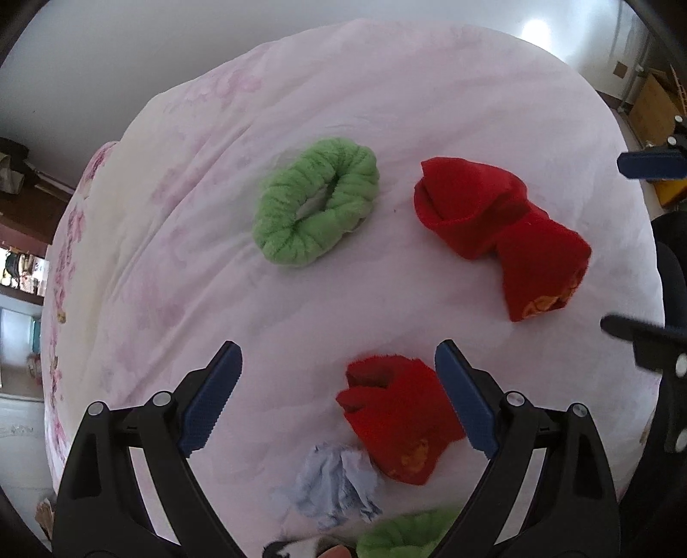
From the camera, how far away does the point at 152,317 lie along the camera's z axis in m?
0.229

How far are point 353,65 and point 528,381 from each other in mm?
321

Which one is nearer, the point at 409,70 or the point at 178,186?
the point at 409,70

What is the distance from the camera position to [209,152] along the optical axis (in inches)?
9.69

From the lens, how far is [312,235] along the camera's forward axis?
159mm

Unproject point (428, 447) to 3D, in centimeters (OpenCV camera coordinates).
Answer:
(4.9, 9.3, 11.7)

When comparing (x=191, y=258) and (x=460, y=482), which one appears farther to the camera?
(x=191, y=258)

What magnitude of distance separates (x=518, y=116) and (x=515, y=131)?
0.83 inches

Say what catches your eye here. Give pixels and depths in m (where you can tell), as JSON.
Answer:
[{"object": "large red sock", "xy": [500, 234], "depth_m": 0.126}, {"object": "crumpled pale blue tissue", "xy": [333, 483], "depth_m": 0.119}, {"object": "small red sock", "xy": [397, 423]}, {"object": "pink bedspread", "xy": [301, 309], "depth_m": 0.189}, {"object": "green rolled sock ring", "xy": [316, 202]}]

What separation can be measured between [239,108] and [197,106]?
0.095 meters

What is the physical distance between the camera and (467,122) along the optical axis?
0.576ft

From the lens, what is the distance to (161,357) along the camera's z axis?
0.217 m

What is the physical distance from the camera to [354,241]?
187 millimetres

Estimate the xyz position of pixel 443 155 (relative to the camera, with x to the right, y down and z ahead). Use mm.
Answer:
(81, -95, 179)

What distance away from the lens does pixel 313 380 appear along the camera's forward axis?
0.177 meters

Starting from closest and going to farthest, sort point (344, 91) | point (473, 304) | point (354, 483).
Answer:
point (354, 483), point (473, 304), point (344, 91)

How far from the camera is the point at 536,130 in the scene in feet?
0.520

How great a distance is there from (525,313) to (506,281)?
2.4cm
